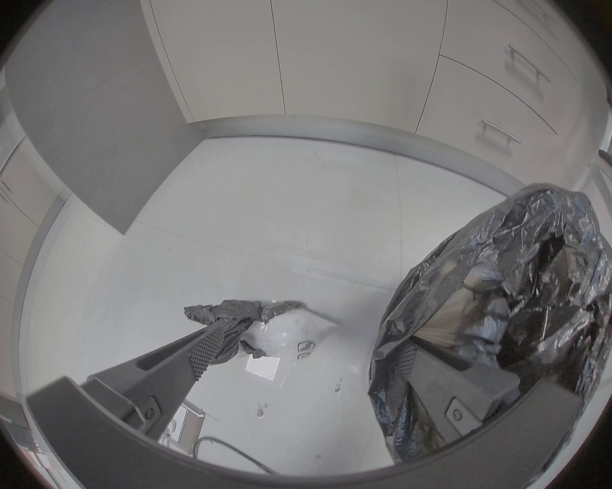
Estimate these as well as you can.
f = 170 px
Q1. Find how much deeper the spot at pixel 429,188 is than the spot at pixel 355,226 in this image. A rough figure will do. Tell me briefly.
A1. Around 0.06 m, I think.

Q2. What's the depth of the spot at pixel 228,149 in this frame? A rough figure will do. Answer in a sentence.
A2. The spot at pixel 228,149 sits about 0.55 m away.

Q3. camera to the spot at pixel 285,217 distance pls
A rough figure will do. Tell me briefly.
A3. 0.39 m or so.

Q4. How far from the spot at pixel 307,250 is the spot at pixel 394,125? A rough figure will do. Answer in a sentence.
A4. I'd say 0.41 m.

